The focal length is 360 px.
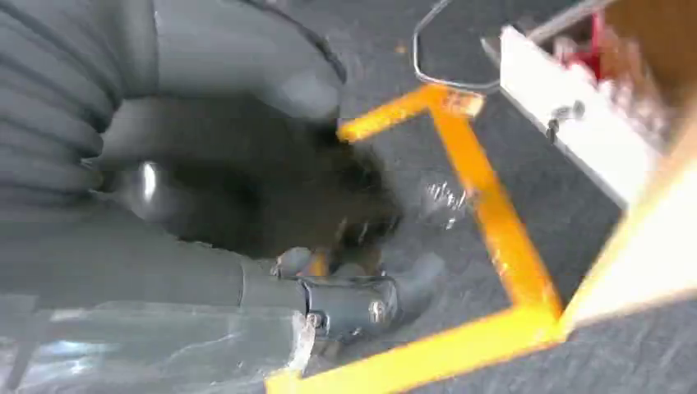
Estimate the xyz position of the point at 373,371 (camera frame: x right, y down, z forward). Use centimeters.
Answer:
(3.8, 26.8, 55.2)

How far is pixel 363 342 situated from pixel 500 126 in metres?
0.457

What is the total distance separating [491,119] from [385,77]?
27.2cm

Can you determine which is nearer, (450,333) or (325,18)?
(450,333)

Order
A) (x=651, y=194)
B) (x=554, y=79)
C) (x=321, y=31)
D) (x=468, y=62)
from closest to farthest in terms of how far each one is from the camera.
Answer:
1. (x=651, y=194)
2. (x=554, y=79)
3. (x=468, y=62)
4. (x=321, y=31)

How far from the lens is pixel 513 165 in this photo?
2.038 ft

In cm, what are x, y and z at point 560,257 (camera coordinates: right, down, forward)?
(32.1, 8.8, 53.6)

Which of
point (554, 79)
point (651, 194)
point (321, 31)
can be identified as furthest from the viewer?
point (321, 31)

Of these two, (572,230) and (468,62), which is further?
(468,62)

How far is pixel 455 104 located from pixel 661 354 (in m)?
0.506

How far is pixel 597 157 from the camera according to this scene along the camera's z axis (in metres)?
0.520

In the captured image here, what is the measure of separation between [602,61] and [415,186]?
1.112 ft

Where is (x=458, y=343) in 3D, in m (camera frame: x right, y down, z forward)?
(0.164, 0.218, 0.536)

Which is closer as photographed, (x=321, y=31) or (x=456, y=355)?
(x=456, y=355)

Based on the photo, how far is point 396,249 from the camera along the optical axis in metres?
0.637

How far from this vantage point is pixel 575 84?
0.501 meters

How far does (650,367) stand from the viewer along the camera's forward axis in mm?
449

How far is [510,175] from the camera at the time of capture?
2.021 feet

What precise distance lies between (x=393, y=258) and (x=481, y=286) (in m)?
0.152

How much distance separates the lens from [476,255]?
0.583 meters

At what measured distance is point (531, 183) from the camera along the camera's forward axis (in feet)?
1.959

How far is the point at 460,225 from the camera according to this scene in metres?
0.613

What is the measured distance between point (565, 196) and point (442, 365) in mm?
331
